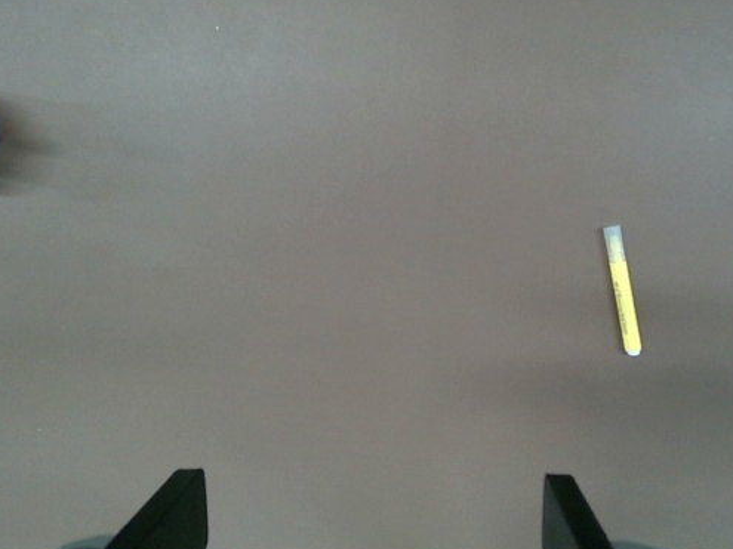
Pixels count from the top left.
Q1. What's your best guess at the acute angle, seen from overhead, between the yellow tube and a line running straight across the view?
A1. Around 74 deg.

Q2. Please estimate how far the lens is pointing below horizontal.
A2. Around 75 deg.

